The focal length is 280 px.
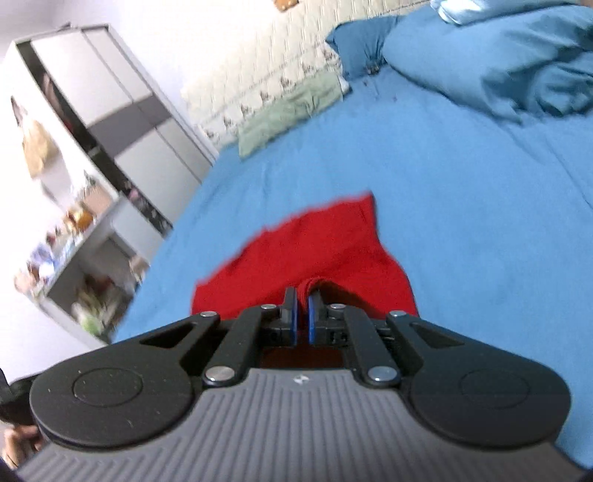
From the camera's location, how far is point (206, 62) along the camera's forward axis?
4.765ft

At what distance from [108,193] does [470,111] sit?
1533 mm

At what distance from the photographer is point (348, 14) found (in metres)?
1.10

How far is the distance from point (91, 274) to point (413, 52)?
1.79 meters

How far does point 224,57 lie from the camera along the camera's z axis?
142.5 centimetres

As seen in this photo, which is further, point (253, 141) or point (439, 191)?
point (253, 141)

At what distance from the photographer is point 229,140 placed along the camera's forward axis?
167.6 centimetres

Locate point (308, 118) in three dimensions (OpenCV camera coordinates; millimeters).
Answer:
(33, -525, 1149)

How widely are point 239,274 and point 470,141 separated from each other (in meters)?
0.52

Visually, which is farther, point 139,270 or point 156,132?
point 156,132

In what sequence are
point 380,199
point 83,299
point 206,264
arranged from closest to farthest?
1. point 380,199
2. point 206,264
3. point 83,299

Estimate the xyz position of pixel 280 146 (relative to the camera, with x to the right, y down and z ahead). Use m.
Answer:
(-0.084, -0.372, 1.103)

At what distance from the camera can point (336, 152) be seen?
73.4cm

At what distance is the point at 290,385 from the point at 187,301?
626mm

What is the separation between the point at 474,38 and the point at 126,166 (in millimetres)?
1631

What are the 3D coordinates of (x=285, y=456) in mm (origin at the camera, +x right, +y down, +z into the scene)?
(-3, 39, 37)

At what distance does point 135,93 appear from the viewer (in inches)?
57.69

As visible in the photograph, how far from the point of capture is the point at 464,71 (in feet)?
1.25

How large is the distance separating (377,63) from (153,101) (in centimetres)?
151.6

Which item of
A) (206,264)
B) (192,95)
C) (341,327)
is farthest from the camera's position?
(192,95)

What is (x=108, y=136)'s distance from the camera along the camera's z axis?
1.23 meters

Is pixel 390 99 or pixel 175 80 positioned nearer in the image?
pixel 390 99

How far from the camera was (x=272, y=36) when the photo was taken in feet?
4.11
